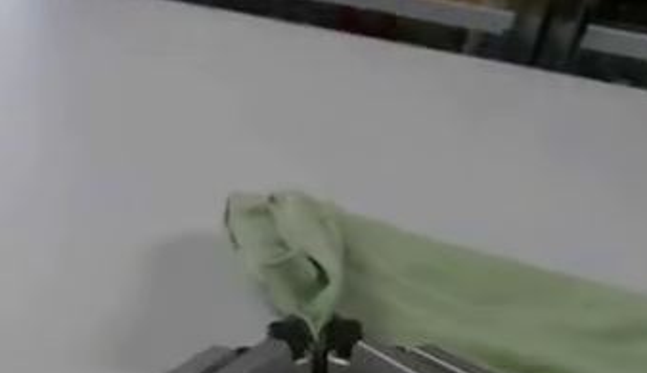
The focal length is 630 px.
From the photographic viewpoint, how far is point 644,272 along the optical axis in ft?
1.166

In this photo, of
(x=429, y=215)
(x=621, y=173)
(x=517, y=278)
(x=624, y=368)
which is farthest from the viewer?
(x=621, y=173)

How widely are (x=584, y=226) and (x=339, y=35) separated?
0.970 ft

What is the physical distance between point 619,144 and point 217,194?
328mm

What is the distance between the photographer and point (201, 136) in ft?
1.252

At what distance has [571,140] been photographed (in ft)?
1.601

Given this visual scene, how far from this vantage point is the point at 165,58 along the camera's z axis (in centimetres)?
47.1

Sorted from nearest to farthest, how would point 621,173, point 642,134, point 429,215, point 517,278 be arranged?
point 517,278
point 429,215
point 621,173
point 642,134

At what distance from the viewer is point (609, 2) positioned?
1109mm

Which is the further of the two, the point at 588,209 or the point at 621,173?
the point at 621,173

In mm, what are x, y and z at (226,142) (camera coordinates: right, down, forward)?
(-60, -27, 383)

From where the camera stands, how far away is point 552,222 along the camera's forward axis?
379 mm

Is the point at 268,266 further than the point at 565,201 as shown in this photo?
No

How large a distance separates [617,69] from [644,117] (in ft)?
2.810

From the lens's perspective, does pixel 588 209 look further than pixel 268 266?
Yes

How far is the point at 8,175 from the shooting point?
1.019 feet

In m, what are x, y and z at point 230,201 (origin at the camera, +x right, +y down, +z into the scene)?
(-0.047, 0.008, 0.312)

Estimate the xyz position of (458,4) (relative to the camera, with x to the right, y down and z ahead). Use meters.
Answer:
(0.224, -0.304, 1.073)

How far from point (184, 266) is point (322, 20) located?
105.9 cm

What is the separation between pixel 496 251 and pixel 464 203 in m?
0.044

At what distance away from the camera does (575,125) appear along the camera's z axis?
515 millimetres

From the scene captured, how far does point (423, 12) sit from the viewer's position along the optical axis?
1.089 m

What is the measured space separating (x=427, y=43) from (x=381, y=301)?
3.688 feet
